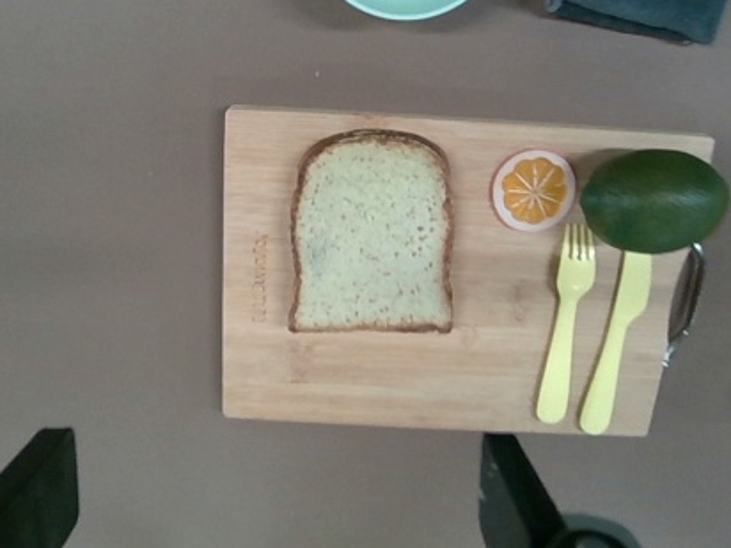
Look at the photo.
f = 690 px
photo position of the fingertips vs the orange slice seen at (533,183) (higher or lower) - Lower
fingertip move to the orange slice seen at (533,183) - Right by 15.0 cm; up by 3.6 cm; forward by 30.4 cm
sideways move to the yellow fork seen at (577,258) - Right by 18.4 cm
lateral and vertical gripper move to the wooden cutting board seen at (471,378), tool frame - Right by 11.9 cm; down by 11.4 cm
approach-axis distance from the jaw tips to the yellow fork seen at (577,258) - 30.8 cm
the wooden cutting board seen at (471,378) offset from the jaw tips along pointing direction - 33.9 cm
